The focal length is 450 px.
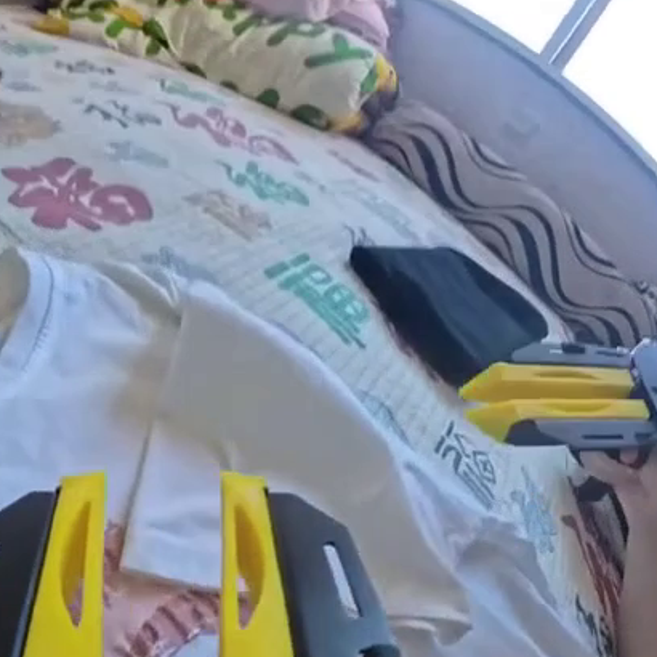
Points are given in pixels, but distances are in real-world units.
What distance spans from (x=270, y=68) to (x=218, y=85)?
13.2 cm

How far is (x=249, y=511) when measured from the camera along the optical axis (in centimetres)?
9.5

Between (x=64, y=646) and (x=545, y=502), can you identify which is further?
(x=545, y=502)

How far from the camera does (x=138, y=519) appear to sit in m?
0.171

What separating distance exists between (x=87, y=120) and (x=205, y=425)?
17.72 inches

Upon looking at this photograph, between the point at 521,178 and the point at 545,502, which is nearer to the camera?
the point at 545,502

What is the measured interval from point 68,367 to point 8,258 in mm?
94

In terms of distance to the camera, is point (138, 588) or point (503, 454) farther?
point (503, 454)

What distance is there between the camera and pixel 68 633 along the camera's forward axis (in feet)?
0.174

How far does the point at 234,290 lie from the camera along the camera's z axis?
348mm

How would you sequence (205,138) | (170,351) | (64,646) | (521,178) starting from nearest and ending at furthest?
(64,646), (170,351), (205,138), (521,178)

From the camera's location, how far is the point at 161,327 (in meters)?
0.273

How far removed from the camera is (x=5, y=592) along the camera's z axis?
0.056m

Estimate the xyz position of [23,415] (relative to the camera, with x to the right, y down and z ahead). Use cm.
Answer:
(-14.1, 3.5, 17.4)

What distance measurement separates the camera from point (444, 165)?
1.220 m

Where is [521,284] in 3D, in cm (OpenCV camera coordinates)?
(48.3, -12.8, 113.3)

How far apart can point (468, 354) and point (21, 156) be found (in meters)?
0.461

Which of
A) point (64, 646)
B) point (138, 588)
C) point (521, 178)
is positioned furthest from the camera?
point (521, 178)

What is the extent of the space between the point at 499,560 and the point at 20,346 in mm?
361

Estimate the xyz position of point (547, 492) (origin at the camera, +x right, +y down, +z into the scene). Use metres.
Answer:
(0.240, 0.150, 0.445)

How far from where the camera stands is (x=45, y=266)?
24.1 centimetres

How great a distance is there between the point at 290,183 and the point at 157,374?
0.422 metres

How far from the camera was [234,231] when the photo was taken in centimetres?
41.7
